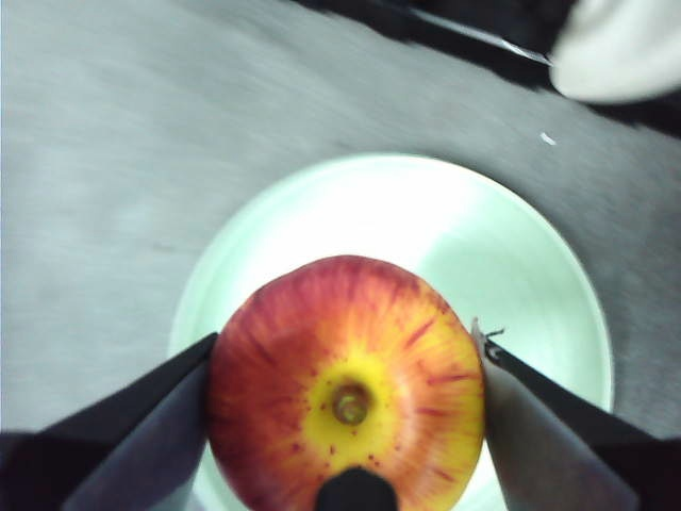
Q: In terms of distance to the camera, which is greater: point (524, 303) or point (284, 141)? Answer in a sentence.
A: Between point (524, 303) and point (284, 141), the more distant from the lens is point (284, 141).
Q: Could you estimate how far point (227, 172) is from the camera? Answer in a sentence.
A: From the viewpoint of this photo, point (227, 172) is 0.289 m away.
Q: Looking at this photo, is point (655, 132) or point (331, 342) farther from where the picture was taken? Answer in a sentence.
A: As for point (655, 132) and point (331, 342), the farther away is point (655, 132).
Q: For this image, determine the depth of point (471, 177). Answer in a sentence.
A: The depth of point (471, 177) is 0.234 m.
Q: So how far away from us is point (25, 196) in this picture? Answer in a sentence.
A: The distance from the camera to point (25, 196) is 0.319 m.
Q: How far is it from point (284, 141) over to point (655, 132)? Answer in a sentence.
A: The segment joining point (284, 141) and point (655, 132) has a length of 0.196 m.
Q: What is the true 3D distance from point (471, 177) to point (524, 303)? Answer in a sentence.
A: Measured in 3D, the distance from point (471, 177) to point (524, 303) is 0.066 m.
